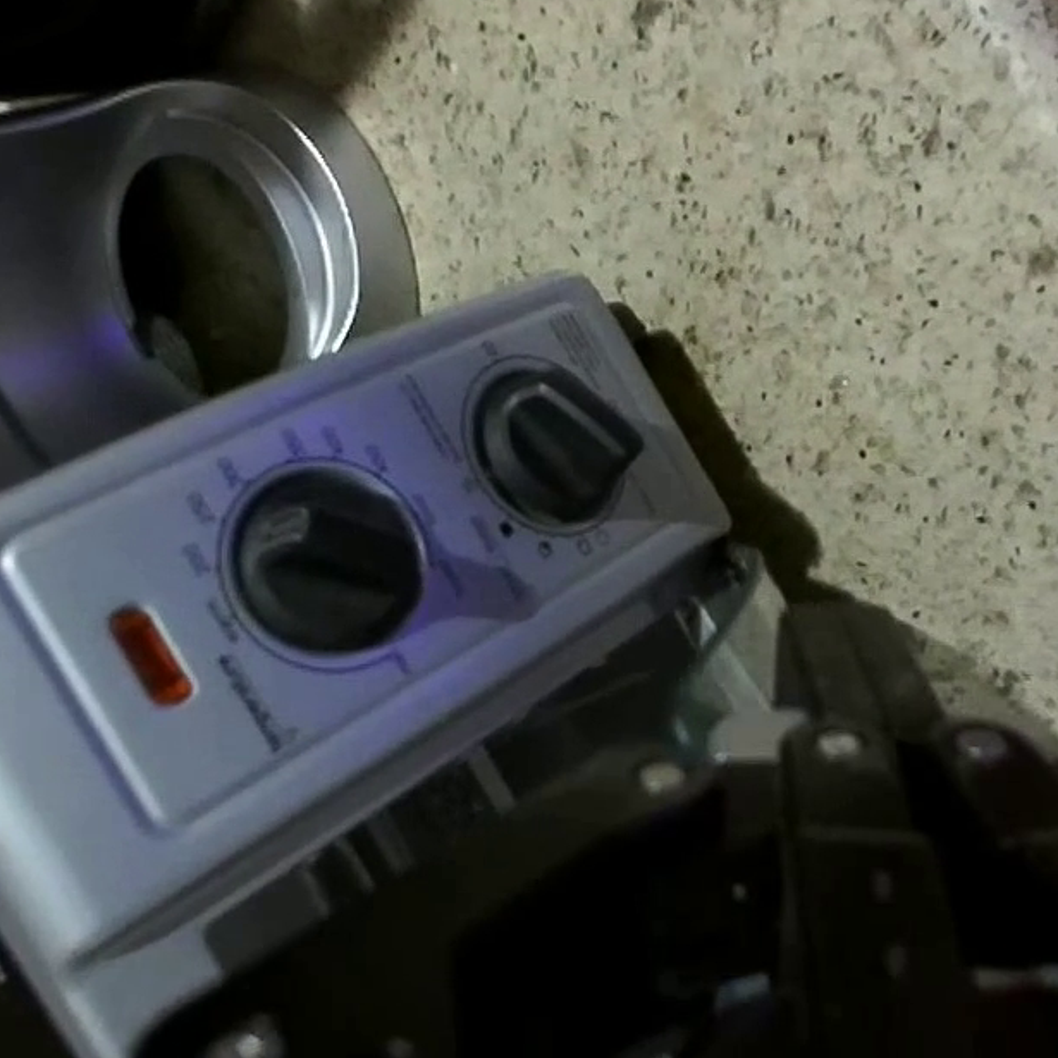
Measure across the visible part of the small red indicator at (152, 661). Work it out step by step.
Physical size ≈ 2.1 cm
Endpoints: (120, 607), (178, 703)
Apparent size = √((178 - 120)² + (703 - 607)²) = 112 px
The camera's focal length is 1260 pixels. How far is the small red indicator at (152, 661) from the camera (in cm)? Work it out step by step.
Distance = focal length · physical size / apparent size = 1260 · 2.1 / 112 = 23.6 cm
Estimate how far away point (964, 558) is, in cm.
32.4
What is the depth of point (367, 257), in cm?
39.0
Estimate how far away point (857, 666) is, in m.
0.148
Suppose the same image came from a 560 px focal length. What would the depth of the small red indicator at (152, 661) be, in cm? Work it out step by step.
Distance = focal length · physical size / apparent size = 560 · 2.1 / 112 = 10.5 cm
